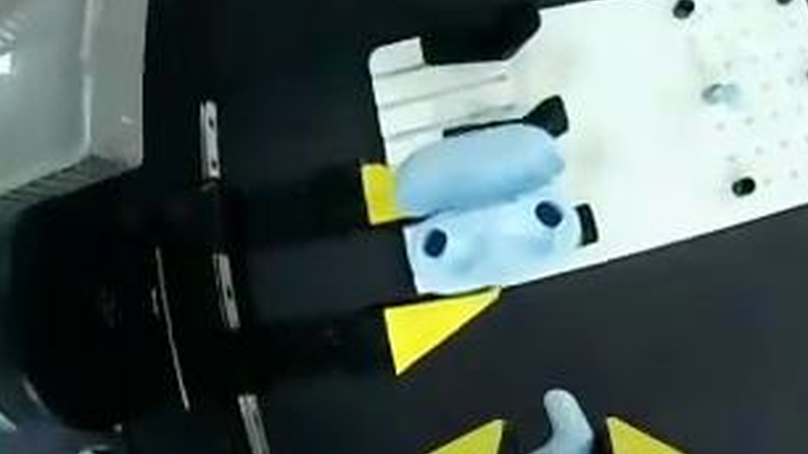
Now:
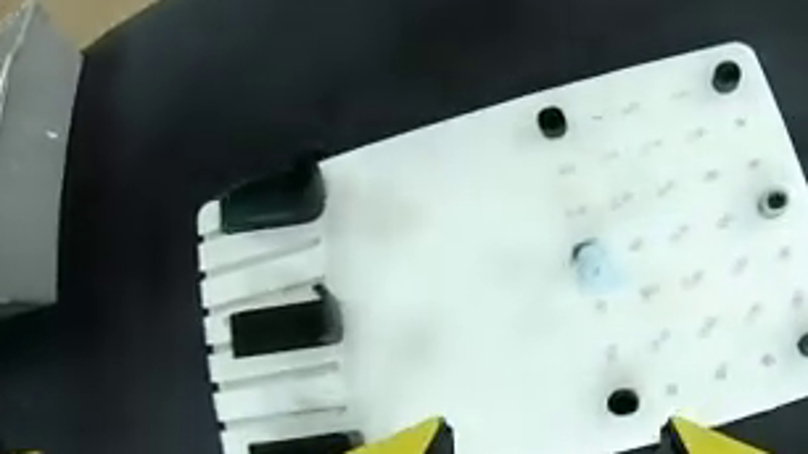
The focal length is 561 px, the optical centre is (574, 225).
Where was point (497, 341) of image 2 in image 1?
[659, 147]
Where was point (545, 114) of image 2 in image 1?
[681, 2]
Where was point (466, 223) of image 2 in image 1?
[630, 67]
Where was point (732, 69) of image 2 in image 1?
out of view
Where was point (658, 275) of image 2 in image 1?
[754, 111]
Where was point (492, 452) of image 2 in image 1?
[659, 225]
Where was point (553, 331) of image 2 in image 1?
[695, 141]
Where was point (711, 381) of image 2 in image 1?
[789, 178]
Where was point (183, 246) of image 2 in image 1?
[342, 85]
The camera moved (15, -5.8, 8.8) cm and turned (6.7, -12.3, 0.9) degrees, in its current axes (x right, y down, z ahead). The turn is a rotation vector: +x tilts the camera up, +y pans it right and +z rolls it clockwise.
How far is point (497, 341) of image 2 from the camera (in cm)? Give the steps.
Match in image 1: (659, 147)
Lens distortion: small
With the camera's turn undone = (659, 147) rotated by (-6.7, 12.3, -0.9) degrees = (786, 208)
Shift in x = 786 - 497 = 289 px
Pixels from centre = 786 - 574 = 212 px
Depth = (focal length * move right - pixels from centre * move ahead) / shift = (561 * 15 - 212 * 8.8) / 289 = (8415 - 1865.6) / 289 = 6549.4 / 289 = 22.7 cm
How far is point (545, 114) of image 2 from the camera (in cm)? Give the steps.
Match in image 1: (681, 2)
Lens distortion: too large to triangulate
Depth ~ 23.2 cm
